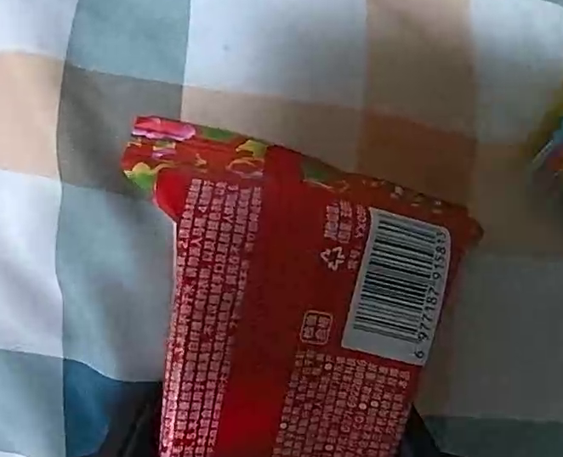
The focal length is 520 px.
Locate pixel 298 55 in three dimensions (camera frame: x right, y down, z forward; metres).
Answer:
(0.004, -0.045, 0.130)

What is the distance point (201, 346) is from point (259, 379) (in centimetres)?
1.2

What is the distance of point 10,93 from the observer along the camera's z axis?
0.12 meters

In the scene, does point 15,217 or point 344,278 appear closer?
point 344,278

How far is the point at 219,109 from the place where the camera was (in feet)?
0.42

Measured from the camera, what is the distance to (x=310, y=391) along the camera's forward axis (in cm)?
9.0

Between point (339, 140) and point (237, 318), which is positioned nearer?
point (237, 318)

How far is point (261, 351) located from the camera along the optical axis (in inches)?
3.45

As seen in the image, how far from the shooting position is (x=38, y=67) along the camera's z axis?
12.4 cm

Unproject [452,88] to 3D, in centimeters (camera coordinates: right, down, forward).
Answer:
(4.5, -3.8, 13.1)

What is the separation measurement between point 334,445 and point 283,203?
0.05 metres

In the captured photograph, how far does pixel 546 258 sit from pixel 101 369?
122mm

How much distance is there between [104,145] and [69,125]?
0.037ft

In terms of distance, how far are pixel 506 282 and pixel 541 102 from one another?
52 millimetres

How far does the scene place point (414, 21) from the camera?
13.1cm

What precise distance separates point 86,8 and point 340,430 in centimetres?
12.2

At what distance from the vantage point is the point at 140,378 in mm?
121

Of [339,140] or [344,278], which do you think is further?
[339,140]

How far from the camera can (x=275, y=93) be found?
129 mm

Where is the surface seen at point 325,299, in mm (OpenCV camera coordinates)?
(8, 12, 89)

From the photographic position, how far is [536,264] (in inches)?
5.14
